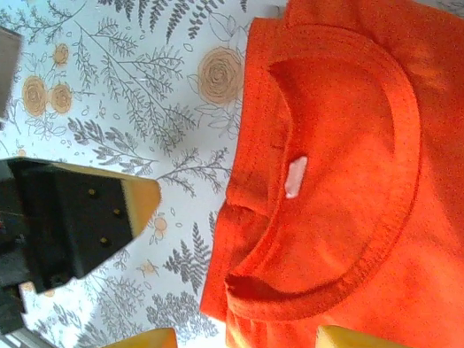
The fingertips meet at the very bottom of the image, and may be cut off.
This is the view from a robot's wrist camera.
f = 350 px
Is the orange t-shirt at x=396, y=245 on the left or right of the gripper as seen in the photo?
right
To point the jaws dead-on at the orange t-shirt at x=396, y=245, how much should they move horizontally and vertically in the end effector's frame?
right 8.4cm, down 2.5cm
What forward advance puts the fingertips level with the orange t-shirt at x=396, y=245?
about 9.4cm
